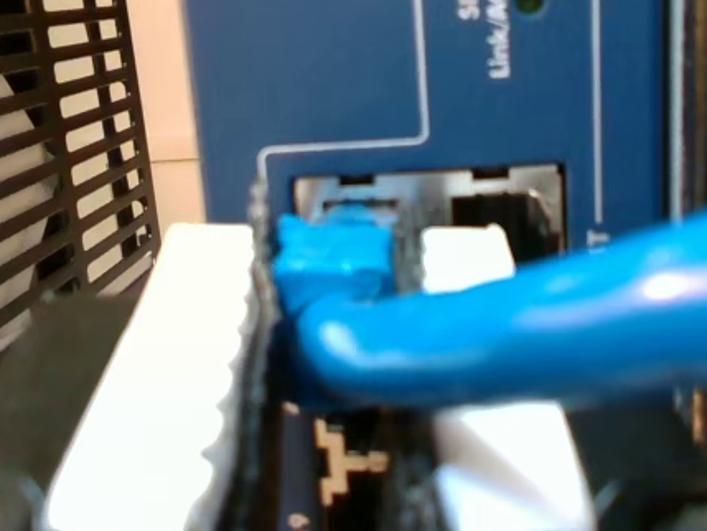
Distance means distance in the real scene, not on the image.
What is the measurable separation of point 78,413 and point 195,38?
0.122 feet

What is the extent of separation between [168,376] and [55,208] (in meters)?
0.344

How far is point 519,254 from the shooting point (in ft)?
0.317

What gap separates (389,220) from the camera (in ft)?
0.320

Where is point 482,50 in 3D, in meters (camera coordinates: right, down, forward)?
(0.012, -0.019, 0.091)

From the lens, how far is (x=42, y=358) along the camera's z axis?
0.084 metres

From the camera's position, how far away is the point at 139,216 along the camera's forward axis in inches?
19.75

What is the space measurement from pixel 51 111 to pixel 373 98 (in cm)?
33.8

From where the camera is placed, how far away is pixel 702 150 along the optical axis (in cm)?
8.5

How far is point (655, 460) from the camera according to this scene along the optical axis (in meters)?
0.073

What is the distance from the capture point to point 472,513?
6.8 cm

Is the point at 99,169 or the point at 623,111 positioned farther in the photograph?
the point at 99,169

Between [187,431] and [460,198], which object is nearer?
[187,431]

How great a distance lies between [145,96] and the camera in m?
0.509

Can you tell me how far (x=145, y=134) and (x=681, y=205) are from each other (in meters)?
0.447

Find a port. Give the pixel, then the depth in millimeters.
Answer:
(386, 206), 97 millimeters

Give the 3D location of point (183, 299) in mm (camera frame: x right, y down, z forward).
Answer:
(-15, 3, 91)

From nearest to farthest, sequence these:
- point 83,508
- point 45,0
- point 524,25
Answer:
point 83,508
point 524,25
point 45,0
